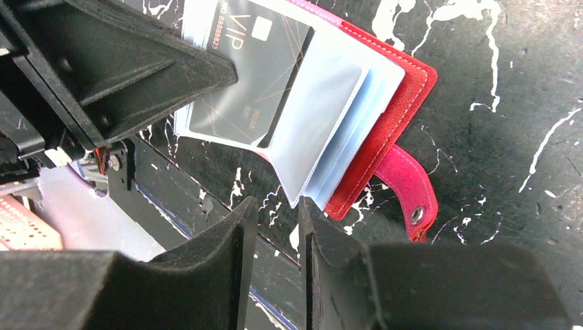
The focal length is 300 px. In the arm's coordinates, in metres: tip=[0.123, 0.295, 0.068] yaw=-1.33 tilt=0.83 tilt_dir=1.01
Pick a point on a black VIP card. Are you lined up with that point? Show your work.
Black VIP card: pixel (258, 38)
Going straight down, the gripper lands at: (313, 183)
Gap right in the picture ≈ -0.036 m
Gap up in the picture ≈ 0.081 m
Picture right, in the arm's axes = (cos(yaw), sin(yaw)) = (cos(-1.33), sin(-1.33)) = (0.238, -0.971)
Picture up, in the arm's axes = (-sin(yaw), cos(yaw)) = (0.971, 0.238)
Move = gap right * picture right + gap up * picture up = -0.036 * (0.238, -0.971) + 0.081 * (0.971, 0.238) = (0.070, 0.054) m
New position = tip + move = (0.123, 0.295) + (0.070, 0.054) = (0.193, 0.349) m
Distance to move = sqrt(0.070^2 + 0.054^2) = 0.088 m
Lined up (within 0.02 m)? 0.088 >= 0.02, so no
